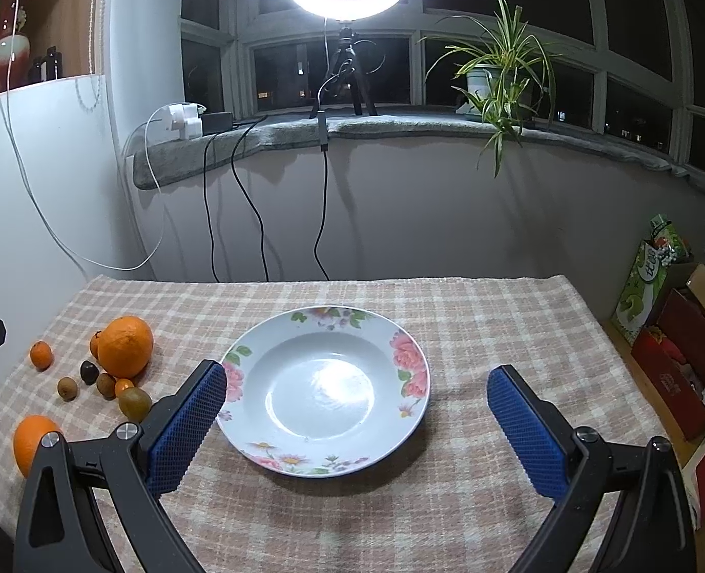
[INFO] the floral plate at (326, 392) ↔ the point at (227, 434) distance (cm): 10
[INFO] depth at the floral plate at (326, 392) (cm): 27
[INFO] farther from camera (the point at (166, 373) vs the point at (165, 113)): point at (165, 113)
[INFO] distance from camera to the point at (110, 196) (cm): 49
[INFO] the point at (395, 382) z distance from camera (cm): 25
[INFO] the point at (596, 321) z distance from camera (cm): 31
